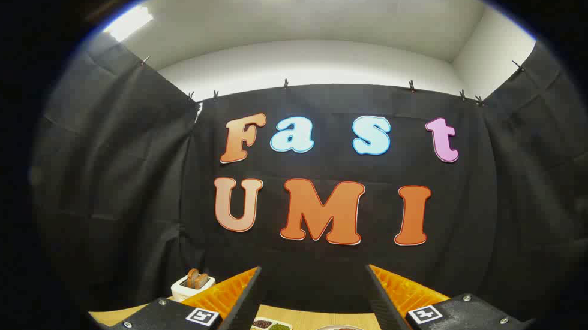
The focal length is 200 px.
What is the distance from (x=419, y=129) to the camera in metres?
0.770

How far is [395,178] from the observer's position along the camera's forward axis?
0.754 m

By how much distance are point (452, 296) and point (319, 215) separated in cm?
88.9

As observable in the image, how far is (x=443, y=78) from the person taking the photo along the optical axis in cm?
100.0

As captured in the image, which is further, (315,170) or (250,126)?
(250,126)

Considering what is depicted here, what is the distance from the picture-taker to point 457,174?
2.206ft

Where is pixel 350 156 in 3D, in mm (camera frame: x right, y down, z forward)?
(244, -45, 828)

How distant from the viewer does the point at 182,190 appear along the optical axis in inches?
40.95

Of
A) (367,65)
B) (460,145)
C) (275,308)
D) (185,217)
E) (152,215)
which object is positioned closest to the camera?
(275,308)

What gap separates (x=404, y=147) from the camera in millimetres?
773

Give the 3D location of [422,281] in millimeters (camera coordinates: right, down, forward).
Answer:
(582, 602, 598)

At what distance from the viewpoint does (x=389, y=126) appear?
81.1 centimetres

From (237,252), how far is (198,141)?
2.503ft

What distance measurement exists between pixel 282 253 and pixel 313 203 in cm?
30.5

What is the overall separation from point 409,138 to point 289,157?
0.563 m

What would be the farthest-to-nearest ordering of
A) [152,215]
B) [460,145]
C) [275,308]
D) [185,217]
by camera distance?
[185,217] → [152,215] → [460,145] → [275,308]

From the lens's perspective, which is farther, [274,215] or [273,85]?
[273,85]

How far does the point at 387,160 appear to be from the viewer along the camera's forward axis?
780mm

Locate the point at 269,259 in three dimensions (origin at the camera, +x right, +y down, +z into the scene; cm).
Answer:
(-12.9, 50.4, 81.9)

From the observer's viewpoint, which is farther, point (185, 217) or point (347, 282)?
point (185, 217)

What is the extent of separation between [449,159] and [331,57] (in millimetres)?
1071

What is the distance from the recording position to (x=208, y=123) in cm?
110.2

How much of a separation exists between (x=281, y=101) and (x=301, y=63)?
19.60 inches
